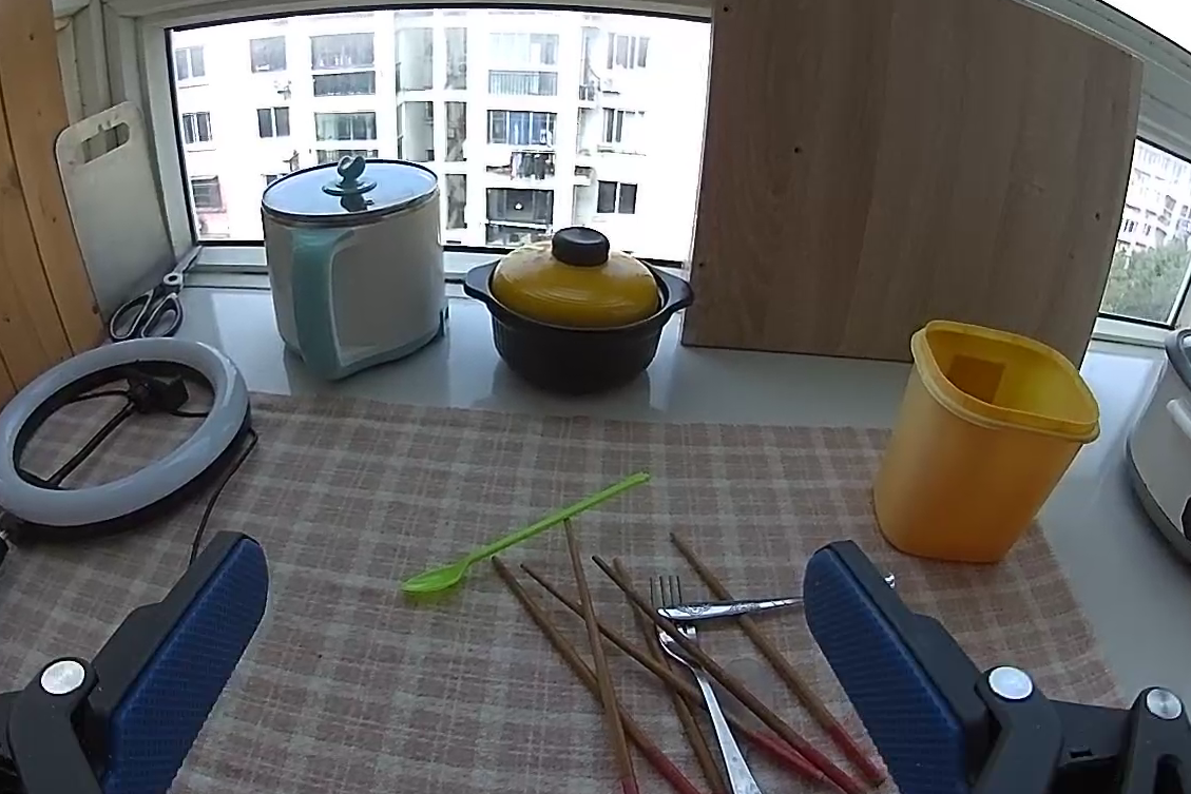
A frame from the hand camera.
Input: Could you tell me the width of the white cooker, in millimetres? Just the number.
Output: 160
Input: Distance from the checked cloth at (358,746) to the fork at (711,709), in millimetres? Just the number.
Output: 187
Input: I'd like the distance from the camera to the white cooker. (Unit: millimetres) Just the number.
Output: 514
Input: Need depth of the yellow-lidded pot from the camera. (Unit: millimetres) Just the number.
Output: 518
